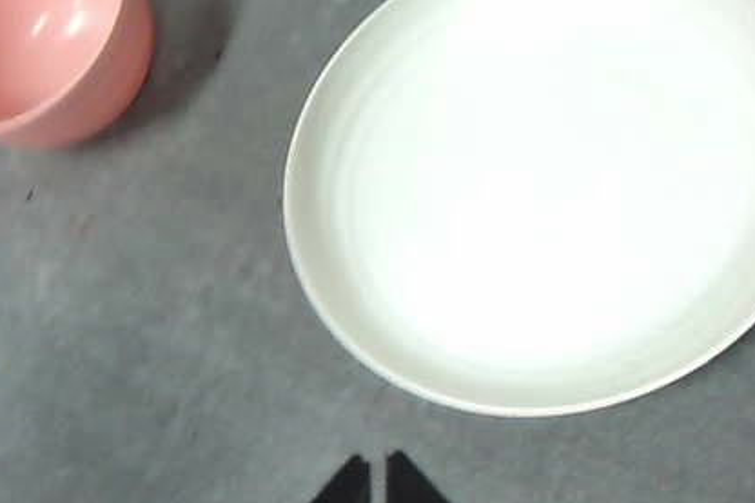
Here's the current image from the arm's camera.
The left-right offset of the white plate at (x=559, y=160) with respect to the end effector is 0.074 m to the right.
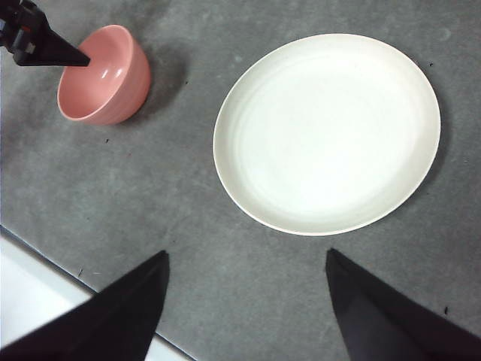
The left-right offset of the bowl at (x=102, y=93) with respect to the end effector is 0.179 m to the left.
